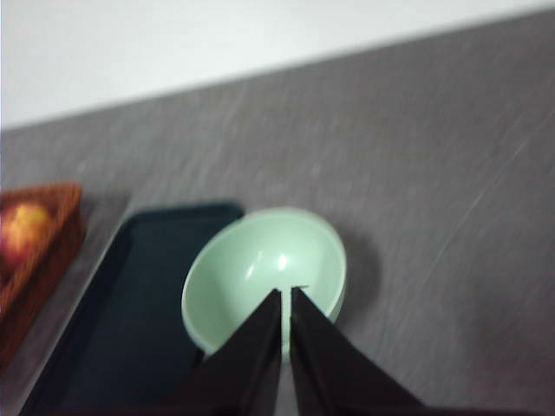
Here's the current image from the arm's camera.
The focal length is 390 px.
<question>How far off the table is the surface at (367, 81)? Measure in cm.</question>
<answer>0 centimetres</answer>
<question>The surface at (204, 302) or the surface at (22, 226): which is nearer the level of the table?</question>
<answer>the surface at (204, 302)</answer>
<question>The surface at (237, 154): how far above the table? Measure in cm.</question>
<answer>0 centimetres</answer>
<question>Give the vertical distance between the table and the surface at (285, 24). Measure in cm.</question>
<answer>6 centimetres</answer>
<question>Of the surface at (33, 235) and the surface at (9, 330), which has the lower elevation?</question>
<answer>the surface at (9, 330)</answer>
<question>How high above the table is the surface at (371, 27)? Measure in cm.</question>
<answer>3 centimetres</answer>
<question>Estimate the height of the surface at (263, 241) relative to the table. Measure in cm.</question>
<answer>3 centimetres</answer>
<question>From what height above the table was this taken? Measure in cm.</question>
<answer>30 centimetres</answer>
